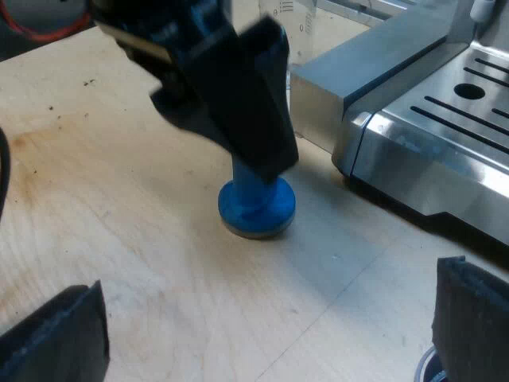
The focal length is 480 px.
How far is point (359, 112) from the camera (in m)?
0.31
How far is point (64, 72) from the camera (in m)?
0.46
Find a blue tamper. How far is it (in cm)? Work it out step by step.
Pixel: (257, 210)
Endpoints: (221, 189), (291, 220)
Apparent size = sqrt((291 - 221)^2 + (220 - 189)^2) = 77 px
Physical size ≈ 5.0 cm
Depth = focal length * physical size / apparent size = 480 * 5.0 / 77 = 31.2 cm
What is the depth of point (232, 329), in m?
0.26
